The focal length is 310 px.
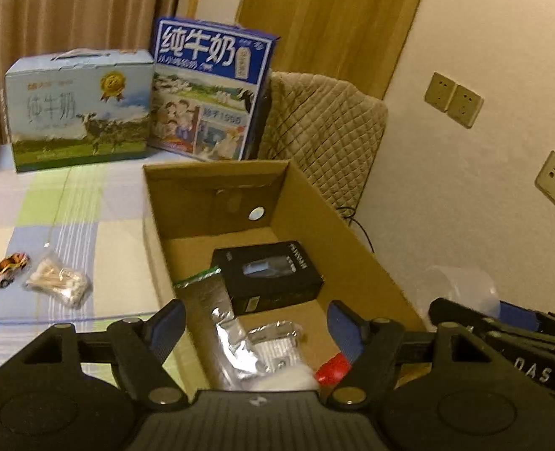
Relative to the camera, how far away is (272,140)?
733 millimetres

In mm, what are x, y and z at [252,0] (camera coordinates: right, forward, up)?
(-46, 540, 474)

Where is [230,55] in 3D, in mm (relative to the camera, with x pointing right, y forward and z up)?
(-79, 496, 300)

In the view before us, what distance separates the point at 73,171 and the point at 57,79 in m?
0.18

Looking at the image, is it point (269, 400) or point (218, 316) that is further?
point (218, 316)

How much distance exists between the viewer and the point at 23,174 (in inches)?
17.48

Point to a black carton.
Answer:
(270, 276)

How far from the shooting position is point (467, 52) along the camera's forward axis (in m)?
0.60

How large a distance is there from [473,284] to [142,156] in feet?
1.93

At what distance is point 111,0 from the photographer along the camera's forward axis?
924 mm

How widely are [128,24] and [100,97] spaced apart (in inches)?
37.19

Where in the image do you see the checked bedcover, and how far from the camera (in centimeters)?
(55,223), 39.5 centimeters

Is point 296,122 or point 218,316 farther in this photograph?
point 296,122

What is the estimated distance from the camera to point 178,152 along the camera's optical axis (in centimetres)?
62.5

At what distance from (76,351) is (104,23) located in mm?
1449

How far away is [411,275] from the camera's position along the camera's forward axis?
33.41 inches

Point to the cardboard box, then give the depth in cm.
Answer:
[342,232], 37.4 cm

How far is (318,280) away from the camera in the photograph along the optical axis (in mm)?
404

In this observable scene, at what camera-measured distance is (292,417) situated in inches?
2.13

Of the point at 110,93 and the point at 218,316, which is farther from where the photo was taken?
the point at 110,93
